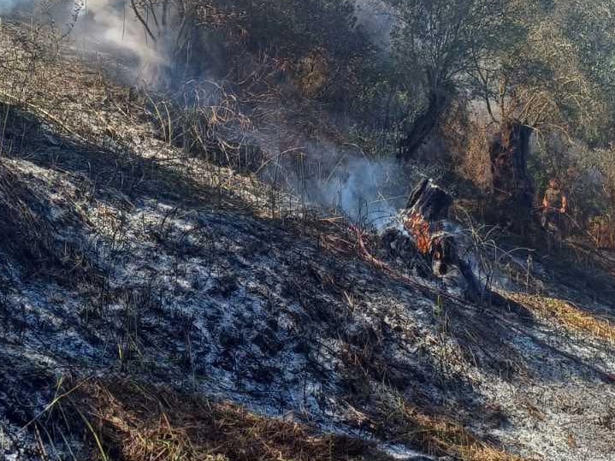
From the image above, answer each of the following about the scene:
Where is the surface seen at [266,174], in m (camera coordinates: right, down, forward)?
(-0.45, -0.61, 10.75)

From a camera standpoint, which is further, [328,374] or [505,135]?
[505,135]

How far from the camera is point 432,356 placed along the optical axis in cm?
725

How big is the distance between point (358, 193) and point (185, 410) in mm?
6951

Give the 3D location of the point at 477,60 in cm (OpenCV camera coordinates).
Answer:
(267, -267, 1508)

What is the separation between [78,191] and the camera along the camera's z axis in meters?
7.44

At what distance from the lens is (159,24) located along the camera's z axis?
13.1 meters

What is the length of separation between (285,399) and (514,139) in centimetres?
1007

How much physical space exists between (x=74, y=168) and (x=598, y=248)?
1046cm

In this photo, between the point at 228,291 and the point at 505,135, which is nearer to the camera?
the point at 228,291

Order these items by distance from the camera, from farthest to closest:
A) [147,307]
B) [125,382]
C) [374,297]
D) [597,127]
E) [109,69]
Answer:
[597,127] → [109,69] → [374,297] → [147,307] → [125,382]

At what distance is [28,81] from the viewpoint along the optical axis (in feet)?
32.5

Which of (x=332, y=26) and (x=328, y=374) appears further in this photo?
(x=332, y=26)

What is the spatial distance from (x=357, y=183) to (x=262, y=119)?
1453 millimetres

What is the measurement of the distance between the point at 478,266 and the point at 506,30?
5.67 m

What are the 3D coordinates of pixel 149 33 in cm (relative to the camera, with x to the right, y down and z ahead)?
(-205, -256, 1271)

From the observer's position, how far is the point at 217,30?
1307cm

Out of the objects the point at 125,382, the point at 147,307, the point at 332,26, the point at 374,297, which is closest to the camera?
the point at 125,382

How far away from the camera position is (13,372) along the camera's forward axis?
486 centimetres

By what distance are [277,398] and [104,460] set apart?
5.34 ft

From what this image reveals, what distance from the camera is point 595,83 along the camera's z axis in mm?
17405

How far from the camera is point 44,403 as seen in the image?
186 inches

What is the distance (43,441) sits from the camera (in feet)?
14.8
